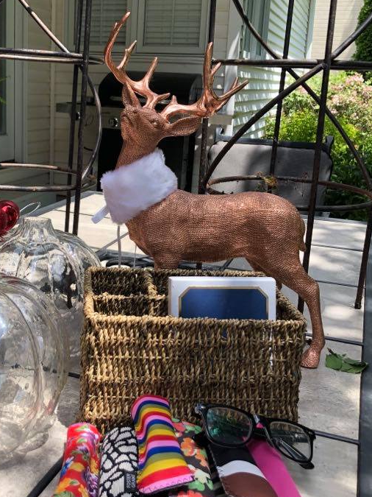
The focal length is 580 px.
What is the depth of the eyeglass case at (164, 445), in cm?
73.9
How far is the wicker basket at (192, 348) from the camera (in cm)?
84.7
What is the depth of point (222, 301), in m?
0.890
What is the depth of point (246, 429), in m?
0.812
